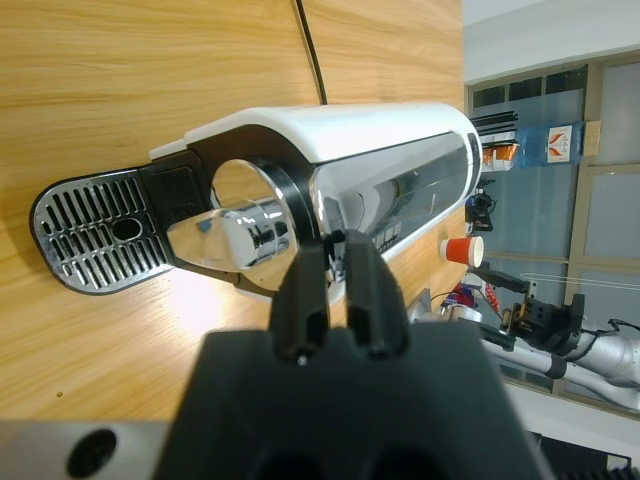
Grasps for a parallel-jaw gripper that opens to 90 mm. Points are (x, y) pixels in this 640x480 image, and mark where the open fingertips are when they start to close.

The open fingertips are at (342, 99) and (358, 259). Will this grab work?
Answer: Yes

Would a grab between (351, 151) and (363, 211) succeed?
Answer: No

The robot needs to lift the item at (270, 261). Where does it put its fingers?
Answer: [[342, 98], [369, 251]]

